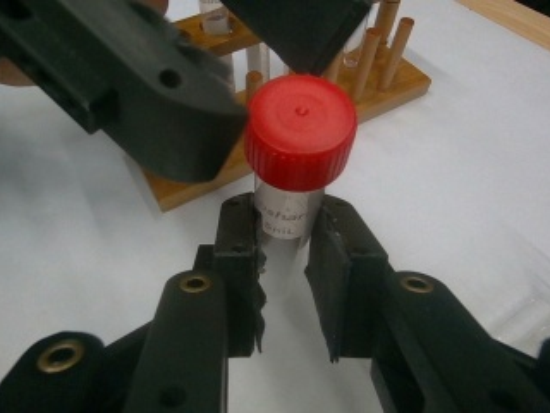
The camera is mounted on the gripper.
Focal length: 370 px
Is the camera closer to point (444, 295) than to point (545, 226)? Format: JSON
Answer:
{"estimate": true}
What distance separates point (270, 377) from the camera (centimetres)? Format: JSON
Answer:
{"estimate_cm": 18.9}
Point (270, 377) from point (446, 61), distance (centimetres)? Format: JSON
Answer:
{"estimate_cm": 31.8}
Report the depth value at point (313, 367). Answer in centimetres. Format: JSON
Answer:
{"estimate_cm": 19.4}
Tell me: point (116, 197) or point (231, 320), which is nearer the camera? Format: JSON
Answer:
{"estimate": "point (231, 320)"}
